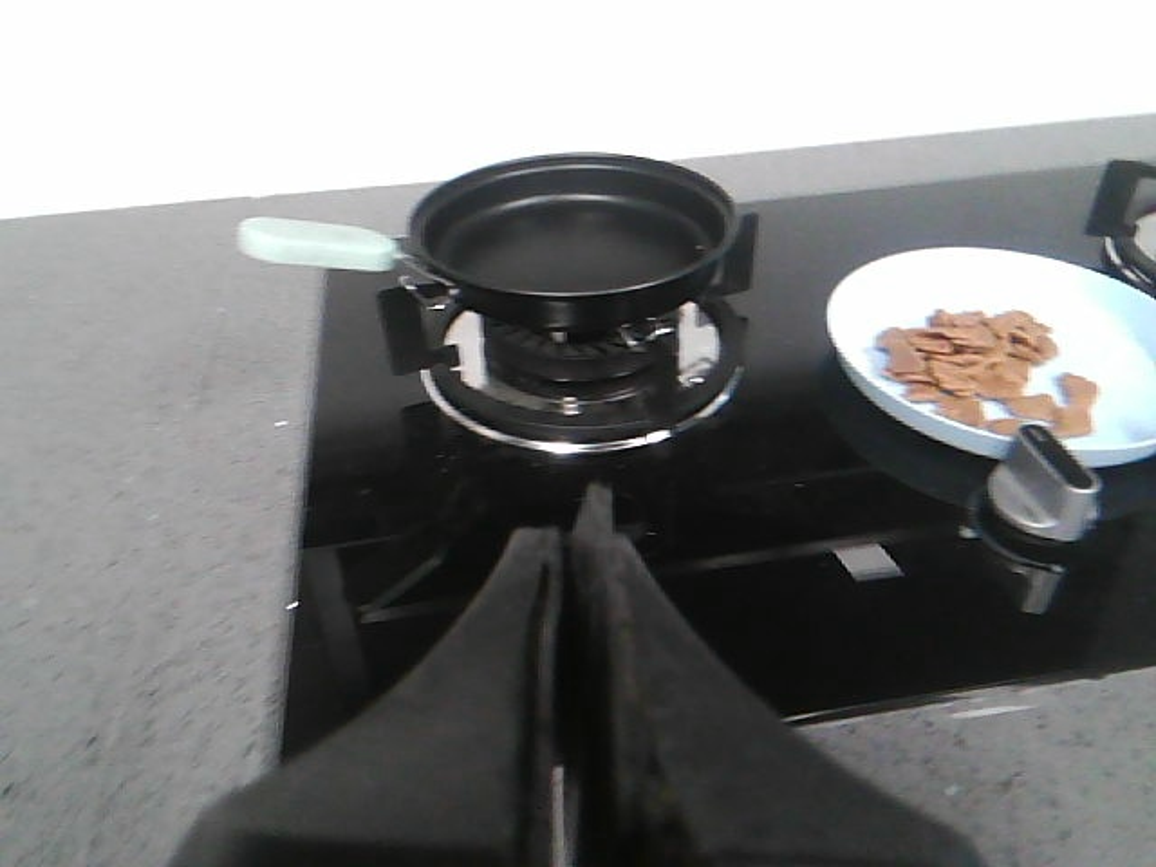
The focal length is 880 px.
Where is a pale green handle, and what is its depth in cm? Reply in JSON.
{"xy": [271, 239], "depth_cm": 35.9}
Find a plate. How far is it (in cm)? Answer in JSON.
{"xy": [1102, 320], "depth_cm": 49.0}
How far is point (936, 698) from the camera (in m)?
0.318
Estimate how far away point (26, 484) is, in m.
0.427
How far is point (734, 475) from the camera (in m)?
0.412
